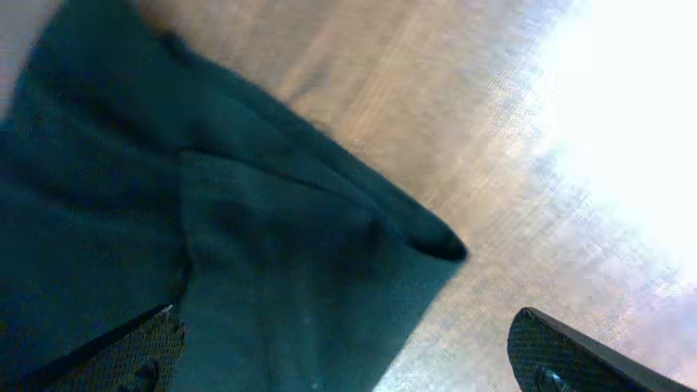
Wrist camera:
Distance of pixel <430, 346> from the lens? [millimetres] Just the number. 191
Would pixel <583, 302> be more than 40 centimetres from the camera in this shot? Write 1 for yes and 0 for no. 0
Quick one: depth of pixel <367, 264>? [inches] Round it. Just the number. 7
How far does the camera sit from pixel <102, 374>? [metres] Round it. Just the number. 0.07
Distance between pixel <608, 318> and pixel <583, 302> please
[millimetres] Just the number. 15
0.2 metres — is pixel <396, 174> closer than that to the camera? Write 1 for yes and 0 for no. 1
